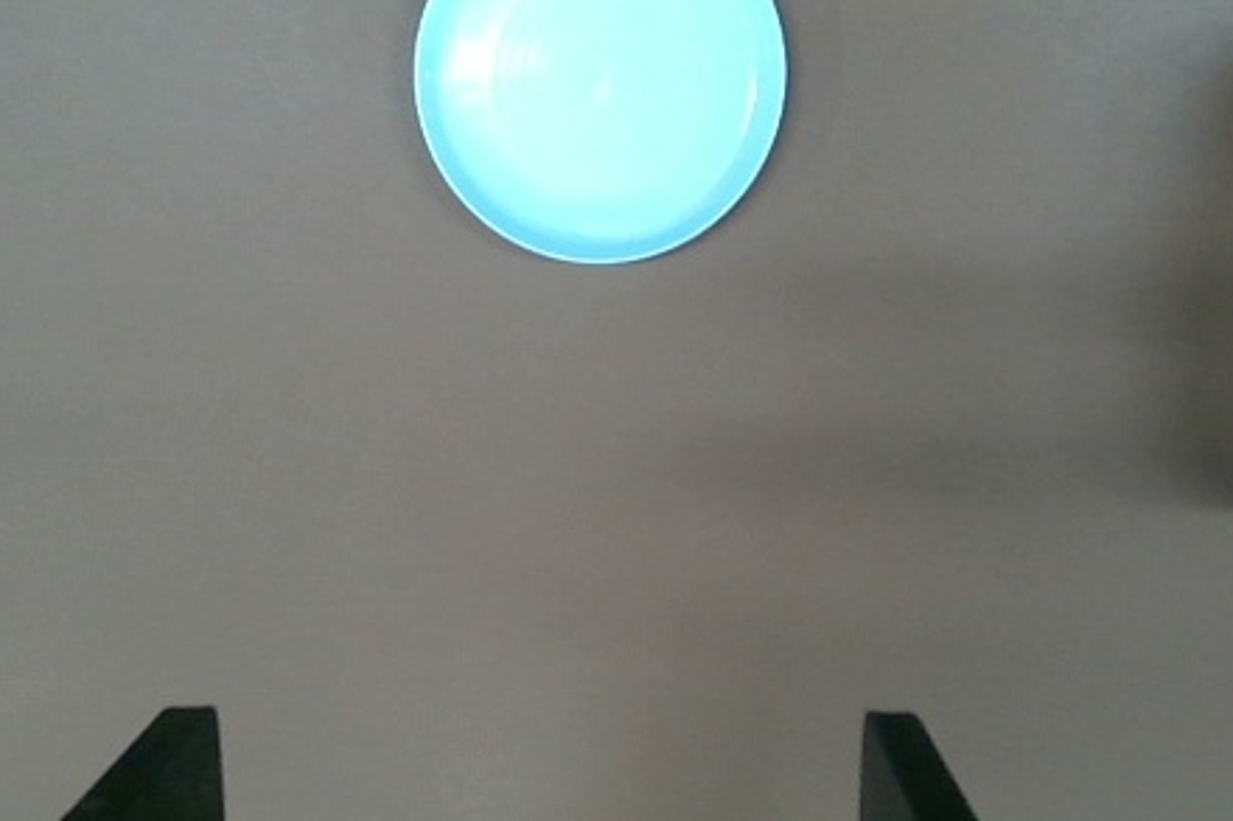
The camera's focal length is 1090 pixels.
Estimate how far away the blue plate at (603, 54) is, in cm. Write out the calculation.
Actual size ≈ 18.6 cm
Edge pixels: (416, 72), (786, 72)
Size in the image = 786 − 416 = 370 px
Distance = focal length × actual size / size in the image = 1090 × 18.6 / 370 = 54.8 cm
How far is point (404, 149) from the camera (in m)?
0.57
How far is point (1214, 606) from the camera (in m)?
0.61
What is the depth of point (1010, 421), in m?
0.59
